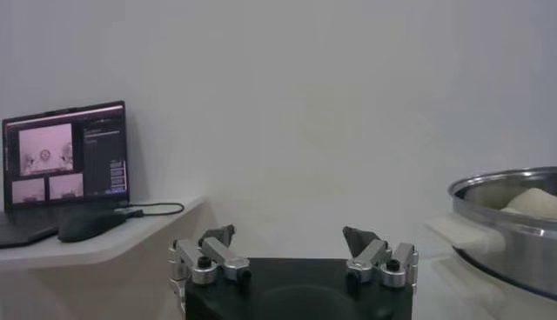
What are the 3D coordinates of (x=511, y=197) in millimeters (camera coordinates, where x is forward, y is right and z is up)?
(448, 366, -58)

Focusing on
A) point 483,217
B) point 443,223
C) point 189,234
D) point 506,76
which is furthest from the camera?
point 189,234

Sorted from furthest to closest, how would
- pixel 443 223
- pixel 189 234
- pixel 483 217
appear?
pixel 189 234, pixel 443 223, pixel 483 217

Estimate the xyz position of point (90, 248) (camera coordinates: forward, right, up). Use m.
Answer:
(0.402, -0.268, -0.124)

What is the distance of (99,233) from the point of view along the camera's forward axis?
0.465m

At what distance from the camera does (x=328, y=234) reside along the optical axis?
0.694m

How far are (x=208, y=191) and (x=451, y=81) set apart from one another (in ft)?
2.048

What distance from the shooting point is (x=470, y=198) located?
44.2 centimetres

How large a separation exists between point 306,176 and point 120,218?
1.314ft

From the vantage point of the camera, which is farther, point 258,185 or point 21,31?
point 21,31

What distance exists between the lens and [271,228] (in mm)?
715

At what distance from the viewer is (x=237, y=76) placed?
697mm

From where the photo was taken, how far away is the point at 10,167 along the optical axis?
2.495 ft

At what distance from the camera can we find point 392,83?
64.5 centimetres

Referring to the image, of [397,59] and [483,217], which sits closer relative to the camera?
[483,217]

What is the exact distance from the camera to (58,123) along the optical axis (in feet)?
2.437

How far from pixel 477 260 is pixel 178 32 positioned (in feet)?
2.472

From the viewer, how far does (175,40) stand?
713mm

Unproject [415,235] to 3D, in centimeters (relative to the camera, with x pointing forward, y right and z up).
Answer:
(66.2, 31.6, -17.2)

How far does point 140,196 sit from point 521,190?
32.24 inches

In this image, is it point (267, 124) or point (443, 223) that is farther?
point (267, 124)

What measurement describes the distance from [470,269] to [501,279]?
0.036 m

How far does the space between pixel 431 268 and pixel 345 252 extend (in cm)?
18.6
